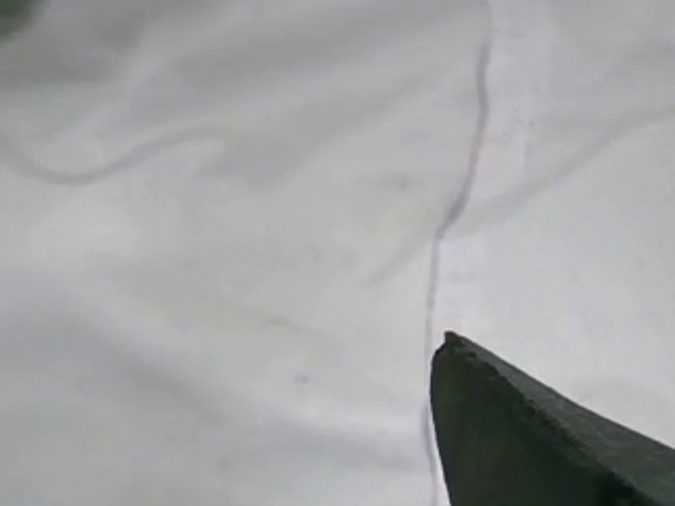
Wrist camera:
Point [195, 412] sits 322 millimeters from the camera.
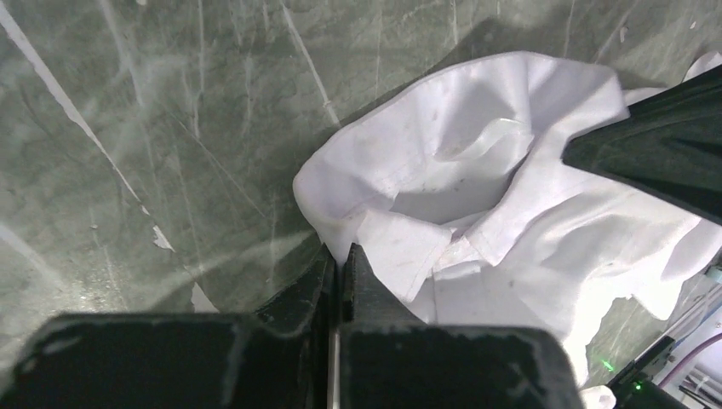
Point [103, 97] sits 106 millimeters from the camera.
